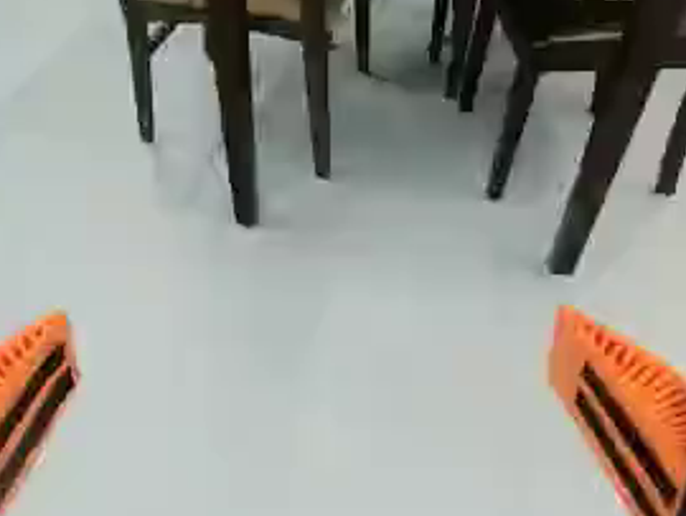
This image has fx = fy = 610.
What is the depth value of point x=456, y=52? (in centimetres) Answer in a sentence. The camera is separated from point x=456, y=52 by 156.1 centimetres.
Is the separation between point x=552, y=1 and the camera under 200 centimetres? Yes
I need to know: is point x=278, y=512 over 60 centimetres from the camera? Yes
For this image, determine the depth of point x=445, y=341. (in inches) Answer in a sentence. The distance from the camera to point x=445, y=341 is 44.9 inches.
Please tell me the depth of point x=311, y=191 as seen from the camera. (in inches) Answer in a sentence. In this image, the depth of point x=311, y=191 is roughly 54.8 inches.
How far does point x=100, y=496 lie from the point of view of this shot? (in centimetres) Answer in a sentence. Point x=100, y=496 sits 92.3 centimetres from the camera.
